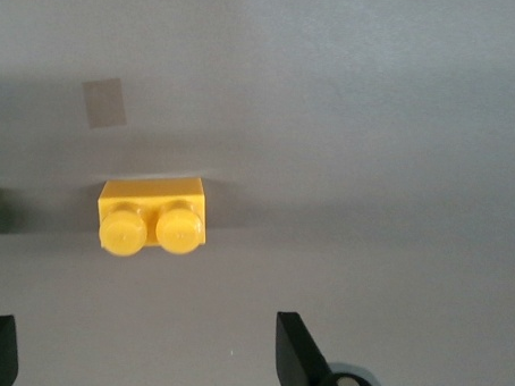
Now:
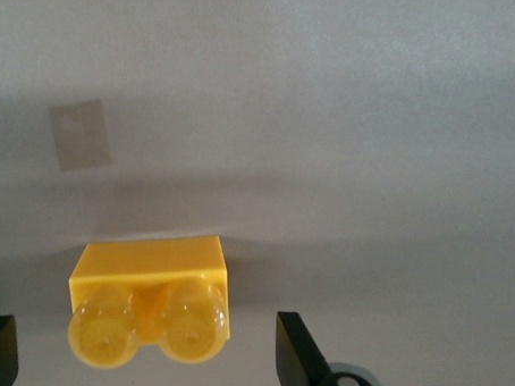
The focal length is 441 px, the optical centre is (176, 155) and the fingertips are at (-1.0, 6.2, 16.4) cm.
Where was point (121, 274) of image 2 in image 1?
[133, 197]
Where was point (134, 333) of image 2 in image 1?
[142, 233]
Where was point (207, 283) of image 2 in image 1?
[190, 204]
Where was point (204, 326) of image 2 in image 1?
[188, 229]
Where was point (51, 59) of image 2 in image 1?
[84, 47]
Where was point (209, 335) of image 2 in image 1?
[190, 236]
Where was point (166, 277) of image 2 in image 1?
[163, 200]
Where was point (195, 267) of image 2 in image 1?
[183, 194]
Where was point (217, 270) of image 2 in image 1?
[198, 196]
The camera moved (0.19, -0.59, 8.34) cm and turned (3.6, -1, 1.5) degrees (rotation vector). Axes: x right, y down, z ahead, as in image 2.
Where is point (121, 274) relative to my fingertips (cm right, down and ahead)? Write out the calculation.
Match in image 1: (133, 197)
Lens distortion: small
With the camera's turn undone = (133, 197) rotated by (-3.6, 1, -1.5) degrees = (142, 226)
Parallax in y = 226 - 274 = -48 px
Pixels from centre = 226 - 155 = 71 px
Depth = (focal length * move down - pixels from centre * move ahead) / parallax = (441 * (-0.59) - 71 * 8.34) / (-48) = (-260.19 - 592.14) / (-48) = -852.33 / (-48) = 17.8 cm
Right of the camera = (x - centre x) * depth / focal length = (121 - 176) * 17.8 / 441 = -2.2 cm
Down from the camera = (y - centre y) * depth / focal length = (274 - 155) * 17.8 / 441 = 4.8 cm
Offset = (right, down, depth) - fingertips = (-2.2, 4.8, 17.8) - (-1.0, 6.2, 16.4) = (-1.2, -1.4, 1.4) cm
Is that point where the fingertips would close? maybe
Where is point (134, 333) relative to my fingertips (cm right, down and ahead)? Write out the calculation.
Match in image 1: (142, 233)
Lens distortion: small
With the camera's turn undone = (142, 233) rotated by (-3.6, 1, -1.5) degrees = (152, 263)
Parallax in y = 263 - 333 = -70 px
Pixels from centre = 263 - 155 = 108 px
Depth = (focal length * move down - pixels from centre * move ahead) / parallax = (441 * (-0.59) - 108 * 8.34) / (-70) = (-260.19 - 900.72) / (-70) = -1160.91 / (-70) = 16.6 cm
Right of the camera = (x - centre x) * depth / focal length = (134 - 176) * 16.6 / 441 = -1.6 cm
Down from the camera = (y - centre y) * depth / focal length = (333 - 155) * 16.6 / 441 = 6.7 cm
Offset = (right, down, depth) - fingertips = (-1.6, 6.7, 16.6) - (-1.0, 6.2, 16.4) = (-0.6, 0.5, 0.2) cm
Is that point where the fingertips would close? yes
